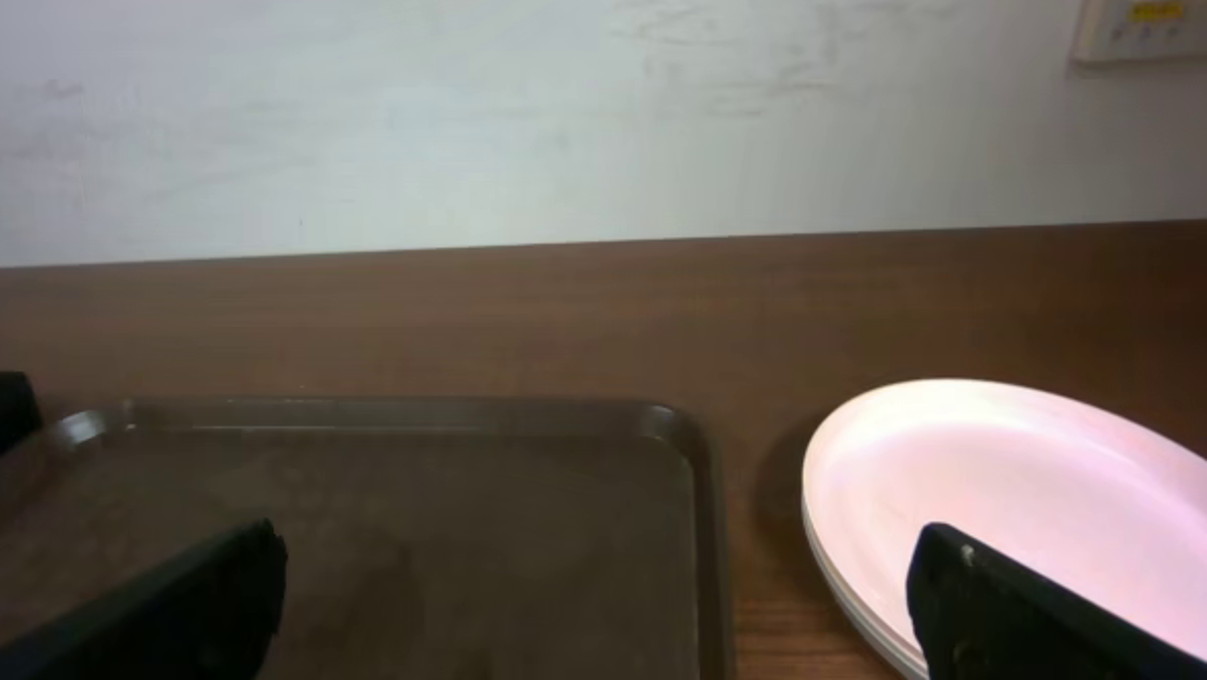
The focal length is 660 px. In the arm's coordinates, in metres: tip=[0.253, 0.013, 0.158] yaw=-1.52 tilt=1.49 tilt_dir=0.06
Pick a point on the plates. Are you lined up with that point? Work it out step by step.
Plates: at (1023, 498)
Where the gripper would land if lowered vertically: below the picture
Error right in the picture: about 0.187 m
Error up in the picture: about 0.161 m
Picture right, in the arm's axes = (cos(yaw), sin(yaw)) = (cos(-1.52), sin(-1.52)) = (0.051, -0.999)
Picture up, in the arm's axes = (-sin(yaw), cos(yaw)) = (0.999, 0.051)
Move = error right * picture right + error up * picture up = 0.187 * (0.051, -0.999) + 0.161 * (0.999, 0.051) = (0.170, -0.179) m
Goal = tip + move = (0.253, 0.013) + (0.170, -0.179) = (0.423, -0.166) m
Length of the move = sqrt(0.170^2 + (-0.179)^2) = 0.247 m
Lined up (within 0.02 m)? 0.247 >= 0.02, so no
